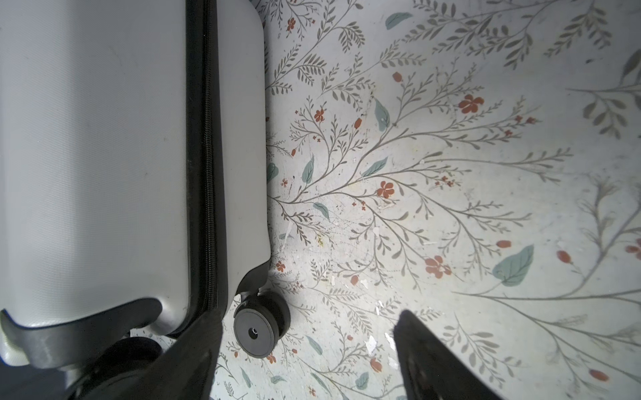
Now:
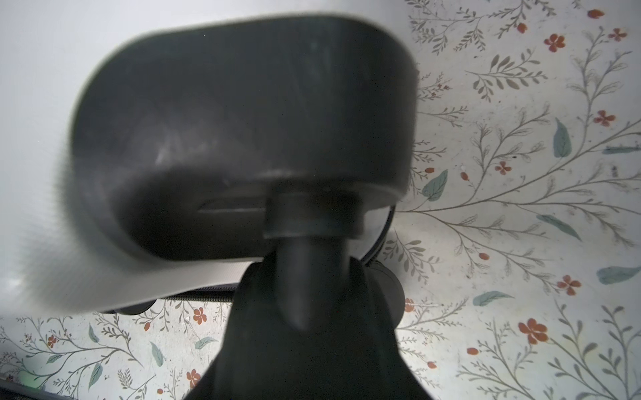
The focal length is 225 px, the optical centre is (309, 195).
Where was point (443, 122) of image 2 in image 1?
[526, 174]
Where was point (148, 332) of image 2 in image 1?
[237, 359]
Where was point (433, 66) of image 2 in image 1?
[507, 88]
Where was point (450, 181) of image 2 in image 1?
[538, 262]
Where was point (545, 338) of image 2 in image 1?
out of view
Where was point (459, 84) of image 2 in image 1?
[555, 112]
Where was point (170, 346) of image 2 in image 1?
[253, 374]
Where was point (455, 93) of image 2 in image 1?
[548, 128]
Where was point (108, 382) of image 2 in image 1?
[219, 388]
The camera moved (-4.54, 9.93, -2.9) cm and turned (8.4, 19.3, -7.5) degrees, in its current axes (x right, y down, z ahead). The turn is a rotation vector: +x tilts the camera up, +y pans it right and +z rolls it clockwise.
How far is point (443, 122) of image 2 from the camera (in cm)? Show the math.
Same point in image 1: (526, 174)
Lens distortion: small
Corrected for the turn = (526, 174) rotated by (-8.4, -19.3, 7.5) degrees = (412, 227)
Parallax in y = 227 - 122 = 105 px
Pixels from centre = 227 - 195 = 32 px
Depth = (focal length * move down - pixels from centre * move ahead) / parallax = (225 * 9.93 - 32 * (-2.9)) / 105 = (2234.25 - (-92.8)) / 105 = 2327.05 / 105 = 22.2 cm
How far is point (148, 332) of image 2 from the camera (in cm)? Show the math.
Same point in image 1: (237, 359)
Lens distortion: small, but non-square pixels can throw off triangulation
Depth ~ 28.1 cm
